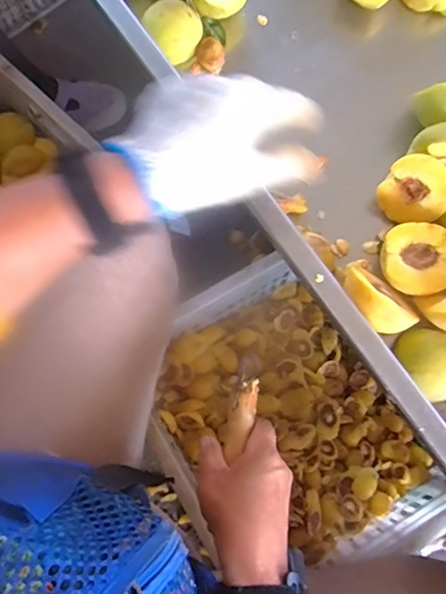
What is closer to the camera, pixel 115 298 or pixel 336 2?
pixel 115 298

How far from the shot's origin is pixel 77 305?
40.2 cm

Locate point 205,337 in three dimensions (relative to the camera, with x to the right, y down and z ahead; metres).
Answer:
(-0.023, 0.054, 0.649)

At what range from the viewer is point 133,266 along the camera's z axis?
0.425 m

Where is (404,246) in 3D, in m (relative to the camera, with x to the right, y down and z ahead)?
(0.156, -0.043, 0.424)

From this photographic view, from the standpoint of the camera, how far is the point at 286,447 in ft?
2.010

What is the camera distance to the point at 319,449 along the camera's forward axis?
0.626 metres

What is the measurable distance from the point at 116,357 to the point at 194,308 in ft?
0.568

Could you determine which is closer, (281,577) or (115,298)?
(281,577)

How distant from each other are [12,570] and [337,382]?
20.71 inches

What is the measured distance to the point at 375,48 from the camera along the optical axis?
531 mm

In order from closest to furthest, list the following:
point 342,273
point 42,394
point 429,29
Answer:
point 42,394
point 342,273
point 429,29

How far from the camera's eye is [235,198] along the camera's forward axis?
0.321m

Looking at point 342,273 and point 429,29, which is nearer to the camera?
point 342,273

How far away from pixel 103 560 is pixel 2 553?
0.052m

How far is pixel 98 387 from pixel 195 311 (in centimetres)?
18.9

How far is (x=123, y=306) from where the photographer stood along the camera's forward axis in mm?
414

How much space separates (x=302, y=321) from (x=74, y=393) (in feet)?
1.292

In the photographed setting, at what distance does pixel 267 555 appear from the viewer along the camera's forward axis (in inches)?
12.44

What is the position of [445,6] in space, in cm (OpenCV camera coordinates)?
(22.6, -29.6, 50.5)

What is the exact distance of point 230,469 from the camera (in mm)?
355

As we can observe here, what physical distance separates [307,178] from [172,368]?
1.147 ft

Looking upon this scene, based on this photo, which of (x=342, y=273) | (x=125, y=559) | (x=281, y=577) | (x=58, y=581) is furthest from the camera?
(x=342, y=273)
